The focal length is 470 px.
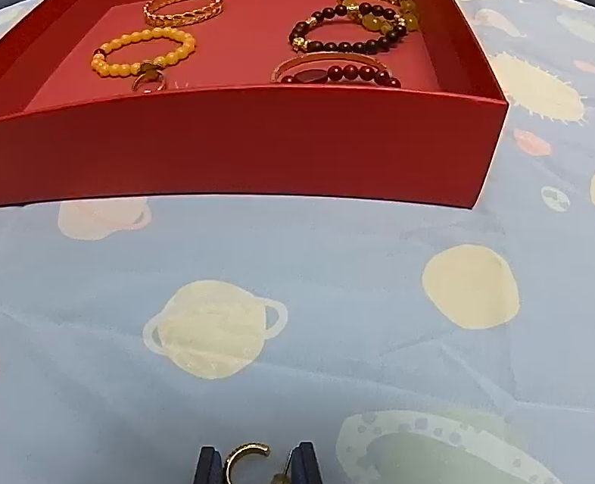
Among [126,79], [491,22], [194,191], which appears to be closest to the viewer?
[194,191]

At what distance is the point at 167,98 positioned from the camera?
5.71 inches

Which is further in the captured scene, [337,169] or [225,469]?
[337,169]

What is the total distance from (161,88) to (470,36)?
0.153m

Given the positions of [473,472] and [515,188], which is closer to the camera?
[473,472]

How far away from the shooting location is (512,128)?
8.21 inches

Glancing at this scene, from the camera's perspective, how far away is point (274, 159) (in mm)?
165

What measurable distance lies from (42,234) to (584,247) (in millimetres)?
220

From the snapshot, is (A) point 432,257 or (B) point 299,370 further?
(A) point 432,257

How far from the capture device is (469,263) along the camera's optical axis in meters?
0.158

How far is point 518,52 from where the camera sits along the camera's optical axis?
26.4 cm

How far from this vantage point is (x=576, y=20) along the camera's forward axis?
1.070 feet

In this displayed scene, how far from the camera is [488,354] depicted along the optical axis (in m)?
0.136

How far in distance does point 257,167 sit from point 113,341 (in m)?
0.078

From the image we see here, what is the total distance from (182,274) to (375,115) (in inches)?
3.28

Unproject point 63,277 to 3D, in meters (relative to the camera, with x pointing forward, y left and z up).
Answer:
(0.160, 0.087, -0.010)

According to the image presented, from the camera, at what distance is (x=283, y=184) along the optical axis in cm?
17.4

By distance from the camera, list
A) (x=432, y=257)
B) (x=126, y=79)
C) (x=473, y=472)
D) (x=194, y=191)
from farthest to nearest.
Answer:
(x=126, y=79) > (x=194, y=191) > (x=432, y=257) > (x=473, y=472)

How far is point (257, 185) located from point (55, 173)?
0.272ft

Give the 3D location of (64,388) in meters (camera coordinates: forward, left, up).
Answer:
(0.132, 0.075, -0.044)

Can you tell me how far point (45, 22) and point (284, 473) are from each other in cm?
29.9

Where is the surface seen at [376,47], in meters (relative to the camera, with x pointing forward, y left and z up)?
(0.250, -0.046, 0.113)

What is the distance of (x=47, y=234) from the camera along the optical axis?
0.576ft
